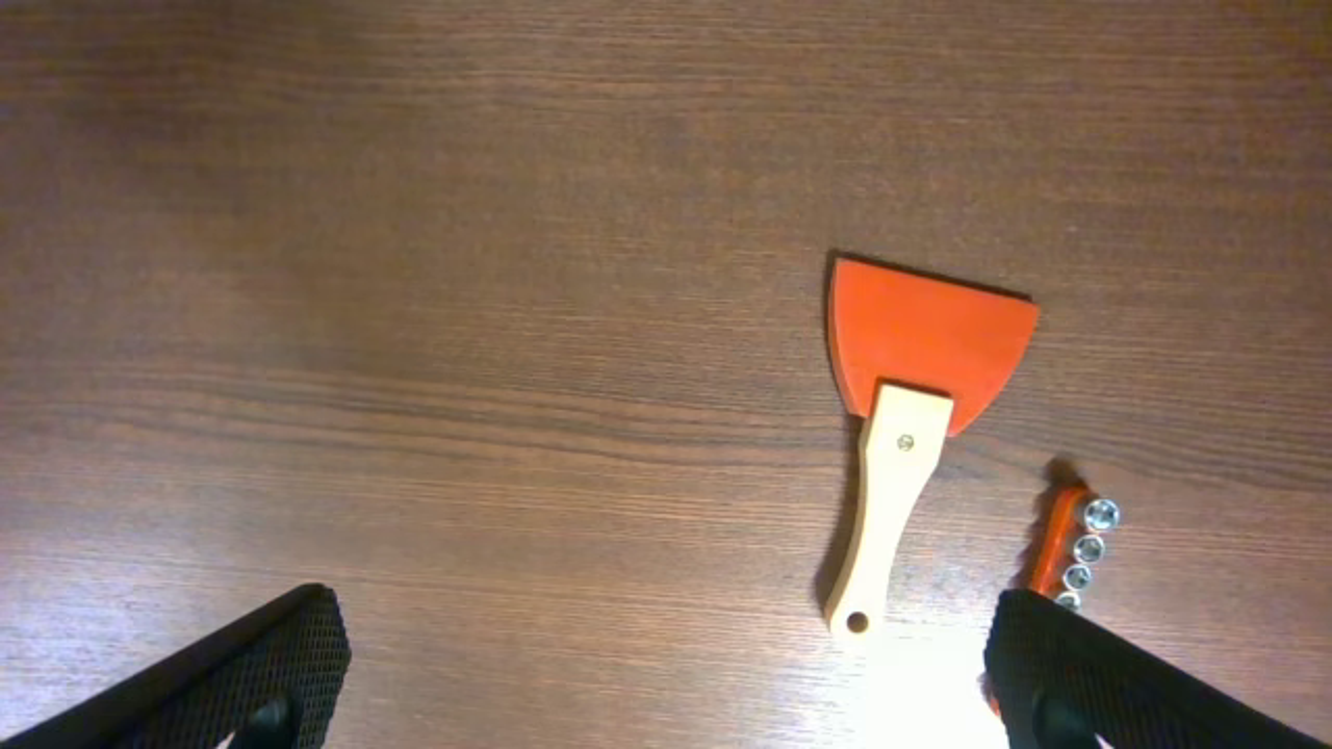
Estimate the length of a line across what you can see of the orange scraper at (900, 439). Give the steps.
Real size ≈ 17.5 cm
Edge pixels: (853, 638), (938, 280)
Size in pixels = √((938 − 853)² + (638 − 280)²) = 368 px
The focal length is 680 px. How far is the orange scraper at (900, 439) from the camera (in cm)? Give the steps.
Depth = focal length × real size ÷ size in pixels = 680 × 17.5 ÷ 368 = 32.3 cm
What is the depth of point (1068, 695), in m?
0.077
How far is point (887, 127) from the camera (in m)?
0.320
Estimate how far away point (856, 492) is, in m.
0.331
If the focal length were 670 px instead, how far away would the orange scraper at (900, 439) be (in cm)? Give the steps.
Depth = focal length × real size ÷ size in pixels = 670 × 17.5 ÷ 368 = 31.9 cm
